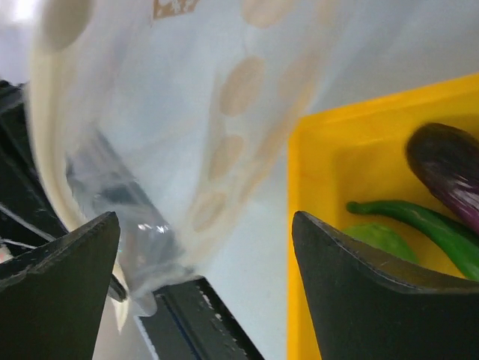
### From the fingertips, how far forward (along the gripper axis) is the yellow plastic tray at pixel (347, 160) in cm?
12.3 cm

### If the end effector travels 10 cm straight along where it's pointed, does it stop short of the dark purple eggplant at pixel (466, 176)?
no

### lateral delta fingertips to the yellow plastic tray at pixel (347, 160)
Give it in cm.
13.2 cm right

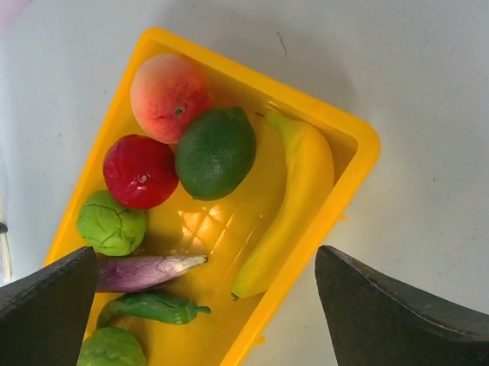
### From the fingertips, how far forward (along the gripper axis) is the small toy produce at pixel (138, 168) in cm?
16.1 cm

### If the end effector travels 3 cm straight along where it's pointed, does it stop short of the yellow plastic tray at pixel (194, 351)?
yes

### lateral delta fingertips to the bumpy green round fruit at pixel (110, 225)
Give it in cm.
9.4 cm left

